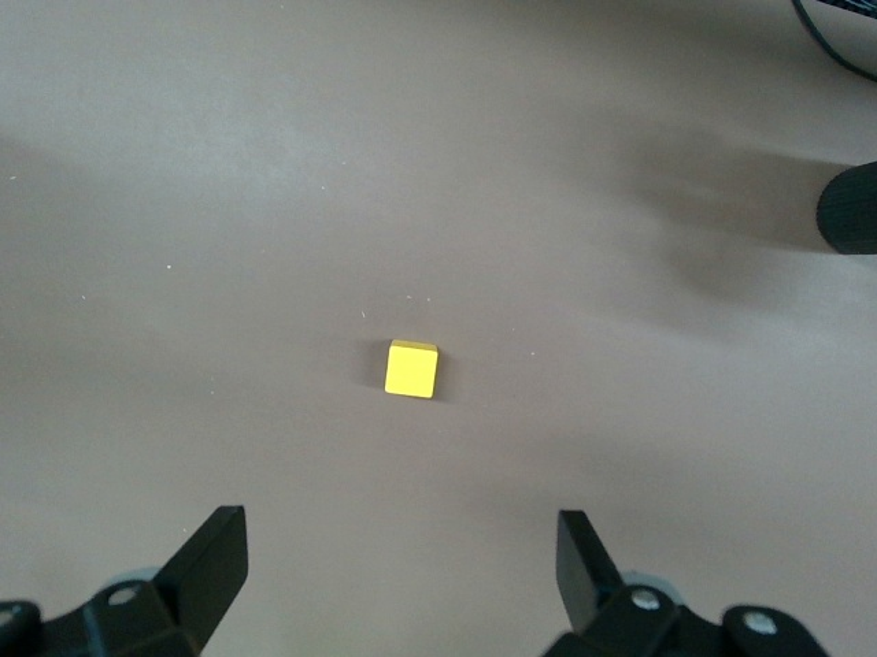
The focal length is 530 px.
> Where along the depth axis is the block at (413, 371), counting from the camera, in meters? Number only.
0.547
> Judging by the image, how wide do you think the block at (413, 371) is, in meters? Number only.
0.051
